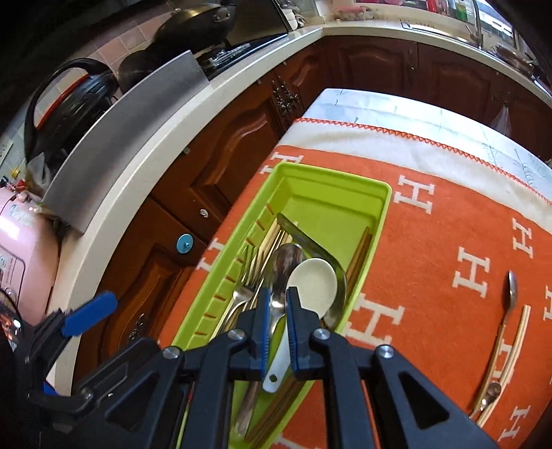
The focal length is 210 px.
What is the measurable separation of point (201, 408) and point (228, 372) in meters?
0.02

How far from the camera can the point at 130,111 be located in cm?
21.6

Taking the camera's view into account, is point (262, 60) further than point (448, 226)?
Yes

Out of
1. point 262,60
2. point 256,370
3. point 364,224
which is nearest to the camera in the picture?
point 256,370

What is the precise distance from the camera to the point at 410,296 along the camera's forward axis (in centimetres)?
15.6

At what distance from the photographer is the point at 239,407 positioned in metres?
0.15

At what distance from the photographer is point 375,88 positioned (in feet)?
2.03

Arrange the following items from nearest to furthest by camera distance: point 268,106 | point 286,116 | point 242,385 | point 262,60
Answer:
1. point 242,385
2. point 262,60
3. point 268,106
4. point 286,116

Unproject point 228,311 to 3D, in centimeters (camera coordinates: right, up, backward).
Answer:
(-4.7, -7.2, -19.6)

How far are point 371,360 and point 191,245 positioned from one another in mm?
361

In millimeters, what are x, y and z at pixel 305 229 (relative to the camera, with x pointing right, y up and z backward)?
(30, 9, -218)

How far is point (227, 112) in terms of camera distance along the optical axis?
33.8cm

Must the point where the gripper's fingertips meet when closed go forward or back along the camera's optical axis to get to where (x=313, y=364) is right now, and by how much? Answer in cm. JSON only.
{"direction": "back", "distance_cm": 6.1}

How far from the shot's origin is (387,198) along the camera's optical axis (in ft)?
0.51

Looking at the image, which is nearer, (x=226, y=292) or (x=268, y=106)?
(x=226, y=292)

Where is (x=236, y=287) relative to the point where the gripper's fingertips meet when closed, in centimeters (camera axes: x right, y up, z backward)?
(-4.1, -1.2, -7.3)

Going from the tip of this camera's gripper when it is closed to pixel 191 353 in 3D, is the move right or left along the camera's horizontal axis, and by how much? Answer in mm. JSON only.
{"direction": "left", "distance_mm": 35}

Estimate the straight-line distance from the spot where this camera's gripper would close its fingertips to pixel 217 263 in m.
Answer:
0.07

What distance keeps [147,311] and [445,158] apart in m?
0.53

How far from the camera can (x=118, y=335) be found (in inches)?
10.34

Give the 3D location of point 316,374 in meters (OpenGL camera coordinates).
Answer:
(0.015, -0.051, -0.067)

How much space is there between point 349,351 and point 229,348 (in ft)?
0.15

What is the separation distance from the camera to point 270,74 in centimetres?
39.0

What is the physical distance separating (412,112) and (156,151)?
1.357 feet

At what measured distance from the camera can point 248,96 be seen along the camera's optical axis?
365mm

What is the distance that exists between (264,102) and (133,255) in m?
0.42

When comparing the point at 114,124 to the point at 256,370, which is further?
the point at 114,124
